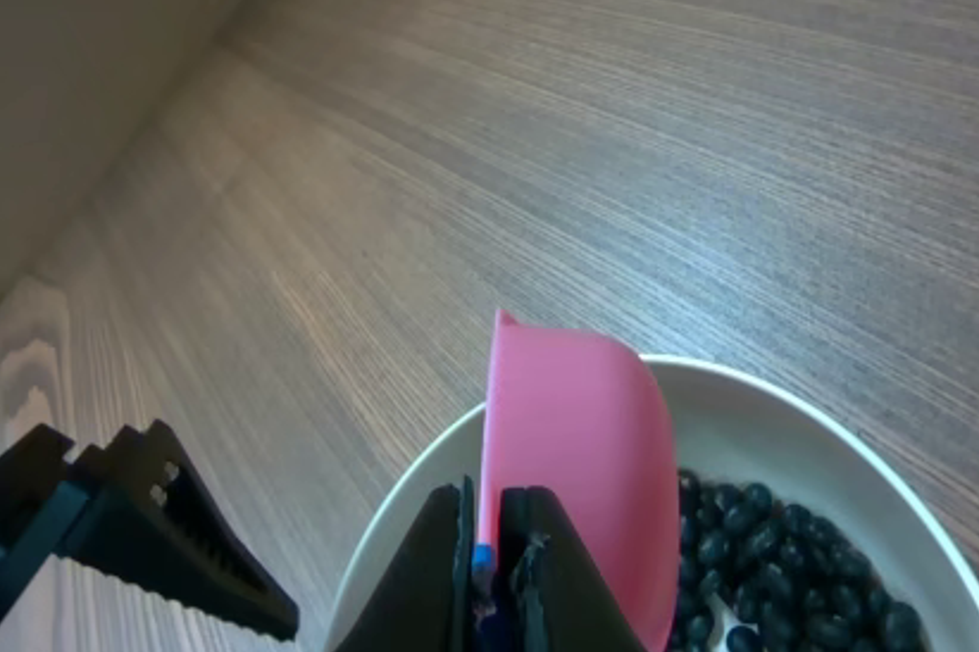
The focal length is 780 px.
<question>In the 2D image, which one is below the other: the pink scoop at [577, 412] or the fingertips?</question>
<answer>The fingertips.</answer>
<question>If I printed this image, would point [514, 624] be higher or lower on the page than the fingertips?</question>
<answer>Lower.</answer>
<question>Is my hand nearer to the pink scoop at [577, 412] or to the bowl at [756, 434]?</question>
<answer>The pink scoop.</answer>
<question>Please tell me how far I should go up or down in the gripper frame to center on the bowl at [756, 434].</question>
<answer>5.5 cm down.</answer>
